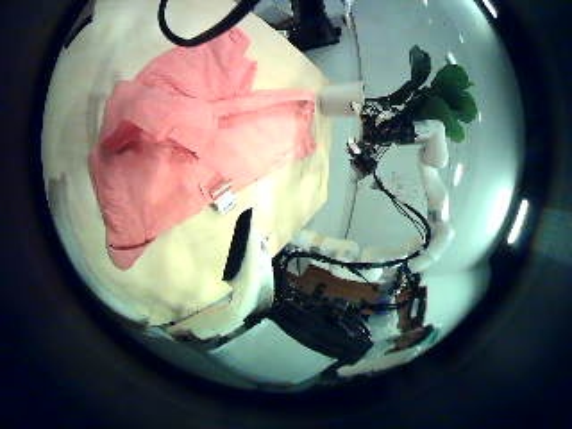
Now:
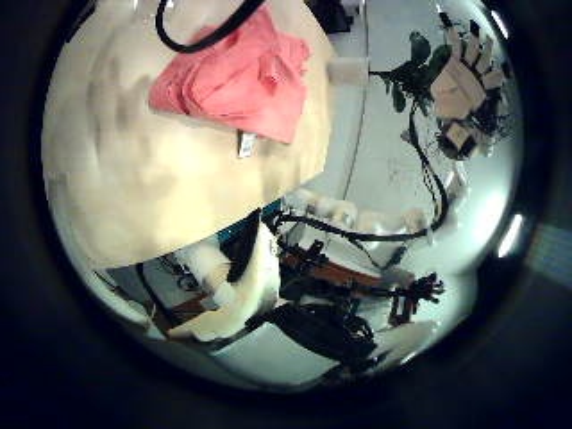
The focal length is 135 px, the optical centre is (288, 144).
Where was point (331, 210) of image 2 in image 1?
[334, 250]
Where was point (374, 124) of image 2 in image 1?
hidden
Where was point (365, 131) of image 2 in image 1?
hidden
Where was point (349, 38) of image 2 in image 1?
[338, 52]
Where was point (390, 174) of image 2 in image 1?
[395, 188]
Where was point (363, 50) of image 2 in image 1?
[355, 65]
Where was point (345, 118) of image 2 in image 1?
[344, 138]
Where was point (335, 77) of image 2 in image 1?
[328, 110]
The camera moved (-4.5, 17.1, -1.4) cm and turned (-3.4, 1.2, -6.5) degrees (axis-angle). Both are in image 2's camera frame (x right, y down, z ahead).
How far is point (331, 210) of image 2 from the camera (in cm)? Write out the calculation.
Match in image 1: (334, 250)
Lens distortion: too large to triangulate
Depth by eye ~ 49.0 cm
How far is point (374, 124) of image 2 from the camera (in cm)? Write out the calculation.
Match in image 1: hidden, so can't triangulate
Depth by eye ~ 107.8 cm
